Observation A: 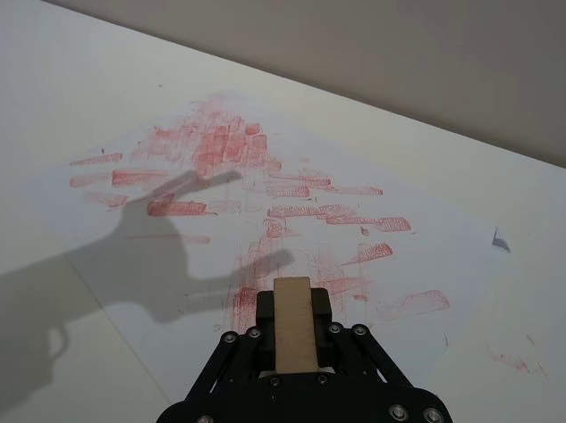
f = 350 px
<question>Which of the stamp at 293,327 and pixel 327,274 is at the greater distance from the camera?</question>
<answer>Pixel 327,274</answer>
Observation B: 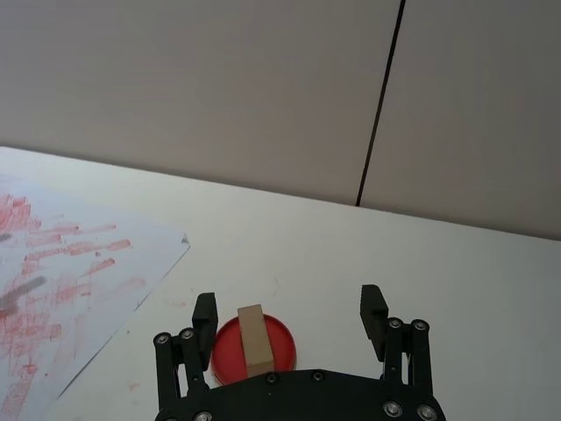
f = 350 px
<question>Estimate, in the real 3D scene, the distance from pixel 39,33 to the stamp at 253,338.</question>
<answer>43.5 centimeters</answer>
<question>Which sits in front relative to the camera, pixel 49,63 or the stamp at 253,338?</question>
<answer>The stamp at 253,338</answer>
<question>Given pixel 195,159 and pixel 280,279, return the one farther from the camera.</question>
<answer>Pixel 195,159</answer>
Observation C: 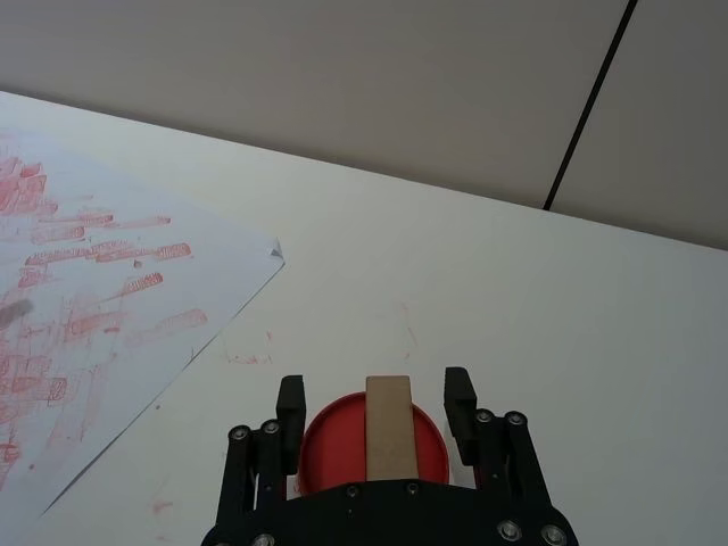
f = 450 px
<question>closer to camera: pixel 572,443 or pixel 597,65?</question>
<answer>Pixel 572,443</answer>
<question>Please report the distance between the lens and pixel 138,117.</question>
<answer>41.6 centimeters</answer>
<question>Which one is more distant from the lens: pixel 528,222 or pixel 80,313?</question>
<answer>Pixel 528,222</answer>
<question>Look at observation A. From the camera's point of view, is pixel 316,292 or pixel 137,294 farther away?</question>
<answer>Pixel 137,294</answer>
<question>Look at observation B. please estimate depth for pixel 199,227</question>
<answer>38.9 centimeters</answer>
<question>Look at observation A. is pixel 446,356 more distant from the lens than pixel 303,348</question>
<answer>Yes</answer>
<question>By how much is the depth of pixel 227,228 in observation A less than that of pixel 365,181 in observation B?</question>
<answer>19.6 centimeters</answer>
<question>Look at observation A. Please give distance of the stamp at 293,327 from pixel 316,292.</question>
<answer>2.0 centimeters</answer>
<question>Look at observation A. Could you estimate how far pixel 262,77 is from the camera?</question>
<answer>38.0 centimeters</answer>
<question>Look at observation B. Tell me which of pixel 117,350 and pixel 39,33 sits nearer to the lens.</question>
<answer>Pixel 117,350</answer>
